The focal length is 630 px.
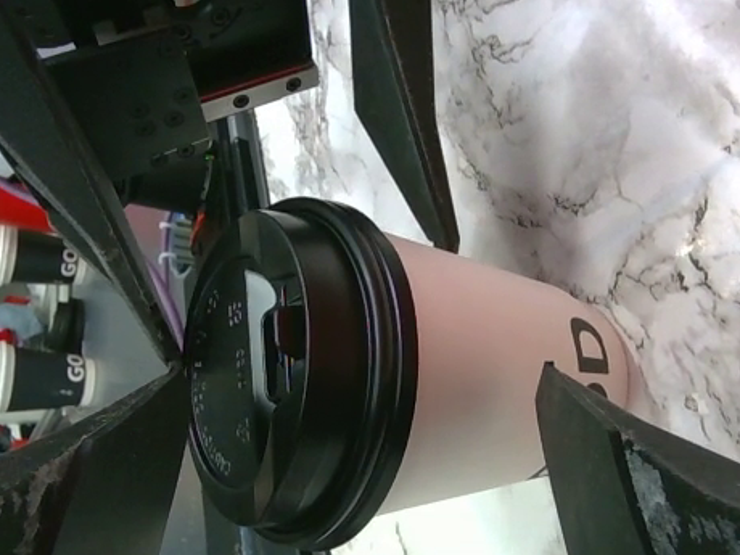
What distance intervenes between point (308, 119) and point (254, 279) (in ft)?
0.916

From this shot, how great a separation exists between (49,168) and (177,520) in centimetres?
41.7

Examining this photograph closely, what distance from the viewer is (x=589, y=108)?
0.231 metres

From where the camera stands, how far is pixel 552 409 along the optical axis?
0.134 m

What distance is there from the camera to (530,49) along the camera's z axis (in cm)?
26.0

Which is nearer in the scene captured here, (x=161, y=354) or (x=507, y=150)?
(x=161, y=354)

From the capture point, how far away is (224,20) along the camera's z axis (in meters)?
0.206

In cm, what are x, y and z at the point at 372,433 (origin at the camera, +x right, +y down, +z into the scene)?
(0.1, 3.3, 13.3)

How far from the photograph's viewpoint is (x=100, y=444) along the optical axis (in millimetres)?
104

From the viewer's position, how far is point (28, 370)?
2.472 feet

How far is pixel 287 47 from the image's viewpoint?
0.743ft

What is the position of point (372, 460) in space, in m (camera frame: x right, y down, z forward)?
(0.001, 0.039, 0.133)

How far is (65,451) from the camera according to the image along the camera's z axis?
3.79 inches

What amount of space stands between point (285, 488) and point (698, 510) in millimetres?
88

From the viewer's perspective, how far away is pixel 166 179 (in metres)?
0.497

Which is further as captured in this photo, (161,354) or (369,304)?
(161,354)

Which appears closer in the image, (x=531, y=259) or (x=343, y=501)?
(x=343, y=501)

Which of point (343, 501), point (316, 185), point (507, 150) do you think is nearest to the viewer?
point (343, 501)

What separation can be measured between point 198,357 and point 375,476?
0.072m

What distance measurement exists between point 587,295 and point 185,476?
38.9cm

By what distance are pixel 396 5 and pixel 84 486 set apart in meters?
0.146

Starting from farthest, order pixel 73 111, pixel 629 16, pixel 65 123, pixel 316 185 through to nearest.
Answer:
1. pixel 316 185
2. pixel 629 16
3. pixel 73 111
4. pixel 65 123

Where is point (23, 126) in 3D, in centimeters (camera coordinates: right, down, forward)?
(-8.5, -3.7, 15.8)
